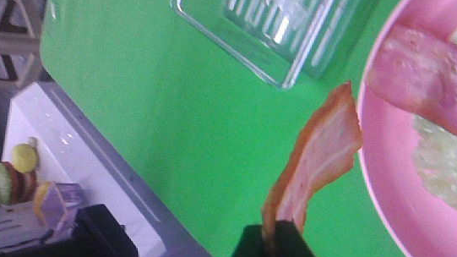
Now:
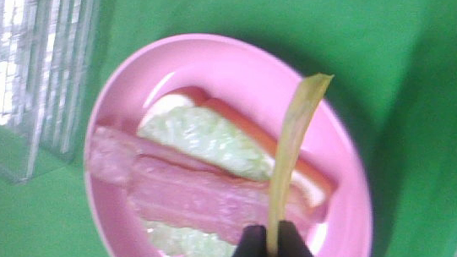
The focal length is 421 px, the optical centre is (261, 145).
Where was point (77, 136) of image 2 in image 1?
[337, 47]
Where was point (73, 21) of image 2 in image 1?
out of view
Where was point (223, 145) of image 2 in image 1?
out of view
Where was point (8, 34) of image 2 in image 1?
out of view
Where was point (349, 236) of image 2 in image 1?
out of view
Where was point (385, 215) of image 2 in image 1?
out of view
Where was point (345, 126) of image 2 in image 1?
out of view
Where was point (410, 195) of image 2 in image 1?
out of view
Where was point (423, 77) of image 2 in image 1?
out of view
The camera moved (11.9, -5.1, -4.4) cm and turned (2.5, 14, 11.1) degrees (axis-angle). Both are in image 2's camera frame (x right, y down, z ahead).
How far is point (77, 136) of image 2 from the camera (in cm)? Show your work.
Same point in image 1: (337, 47)
Lens distortion: small
Corrected for the turn = (337, 47) rotated by (-2.5, -14, -11.1) degrees = (216, 64)
Shift in x = 216 - 77 = 139 px
Pixels from centre = 216 - 261 = -45 px
Depth = (focal length * move right - pixels from centre * move ahead) / shift = (421 * 11.9 - (-45) * (-4.4)) / 139 = (5009.9 - 198) / 139 = 4811.9 / 139 = 34.6 cm
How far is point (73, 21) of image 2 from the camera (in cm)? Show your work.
Same point in image 1: out of view, so can't triangulate
Depth by eye ~ 33.0 cm
